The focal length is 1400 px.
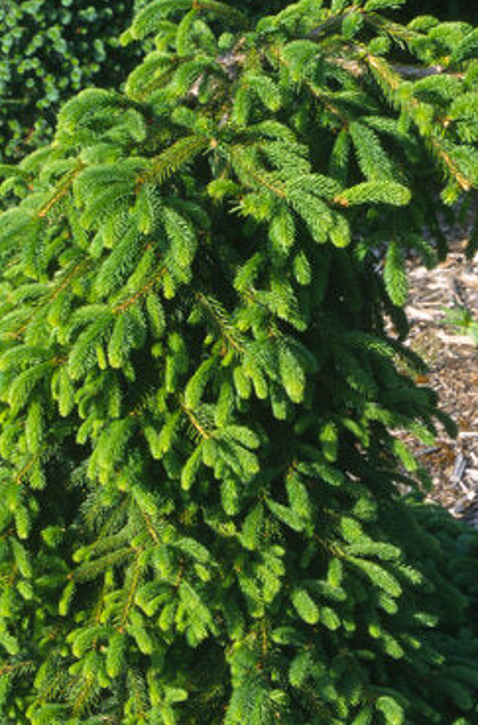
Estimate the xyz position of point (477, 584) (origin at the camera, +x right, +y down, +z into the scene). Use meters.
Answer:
(0.67, 0.62, 3.91)

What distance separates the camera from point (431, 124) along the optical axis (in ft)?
9.07

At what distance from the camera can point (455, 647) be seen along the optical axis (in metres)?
3.60

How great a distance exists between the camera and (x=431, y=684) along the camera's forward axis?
11.2 ft

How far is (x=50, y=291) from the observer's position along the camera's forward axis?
2836 mm

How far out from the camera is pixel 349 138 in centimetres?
283

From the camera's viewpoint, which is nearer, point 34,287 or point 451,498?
point 34,287

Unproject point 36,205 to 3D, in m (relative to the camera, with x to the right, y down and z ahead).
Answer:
(-0.42, -0.33, 2.92)

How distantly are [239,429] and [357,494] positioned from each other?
42cm

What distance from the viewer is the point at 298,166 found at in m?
2.72

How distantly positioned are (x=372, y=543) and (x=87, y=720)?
0.75m

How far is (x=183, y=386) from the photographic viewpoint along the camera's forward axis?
2873mm

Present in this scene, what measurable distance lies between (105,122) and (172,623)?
105 cm

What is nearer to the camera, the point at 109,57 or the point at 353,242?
the point at 353,242

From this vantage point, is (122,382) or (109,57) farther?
(109,57)

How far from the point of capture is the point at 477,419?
528 cm

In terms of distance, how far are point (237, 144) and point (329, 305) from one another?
47 centimetres

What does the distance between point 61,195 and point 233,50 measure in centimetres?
51

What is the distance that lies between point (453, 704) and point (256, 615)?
0.83 metres

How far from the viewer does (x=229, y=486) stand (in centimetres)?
279

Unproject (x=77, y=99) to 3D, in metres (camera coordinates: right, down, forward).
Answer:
(-0.33, -0.54, 2.92)
